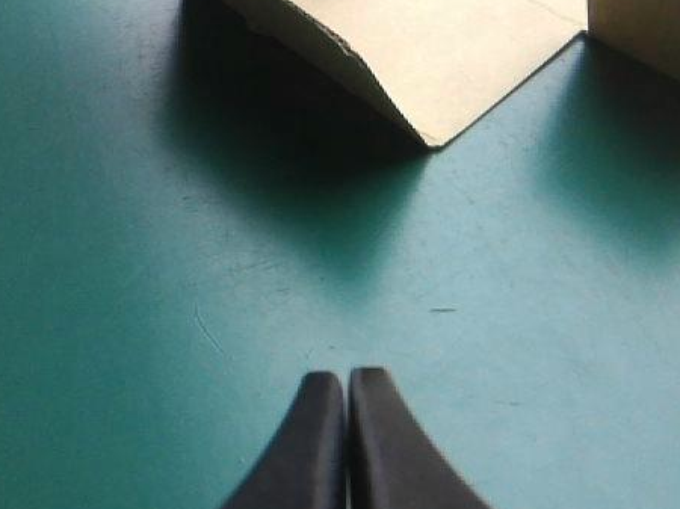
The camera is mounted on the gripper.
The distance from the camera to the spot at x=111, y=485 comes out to 0.245 m.
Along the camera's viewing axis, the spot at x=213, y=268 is 0.290 m out.
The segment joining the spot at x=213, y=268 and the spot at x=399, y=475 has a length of 0.213 m.
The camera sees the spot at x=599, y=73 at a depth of 0.340 m.
